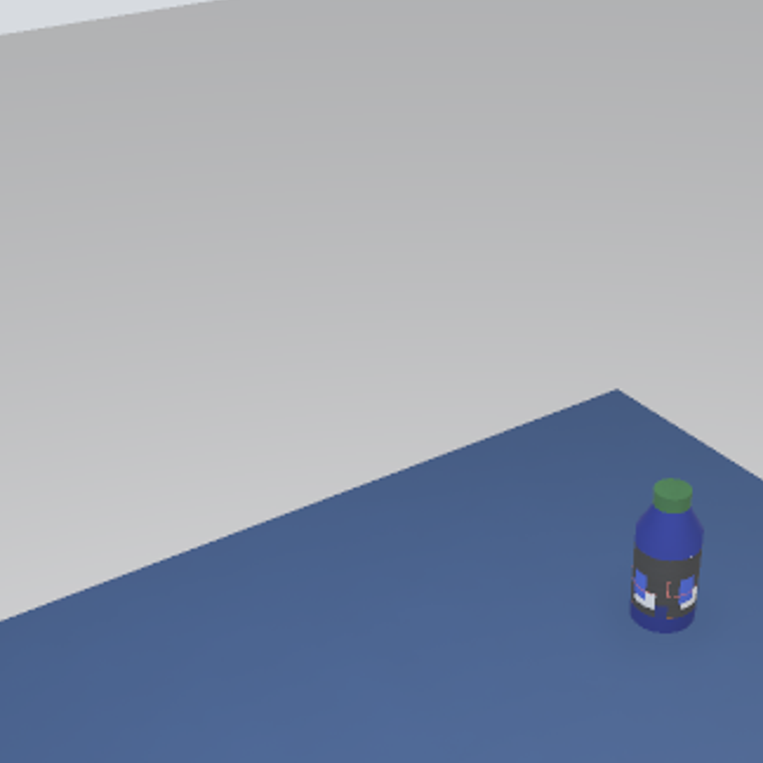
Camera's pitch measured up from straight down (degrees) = 61
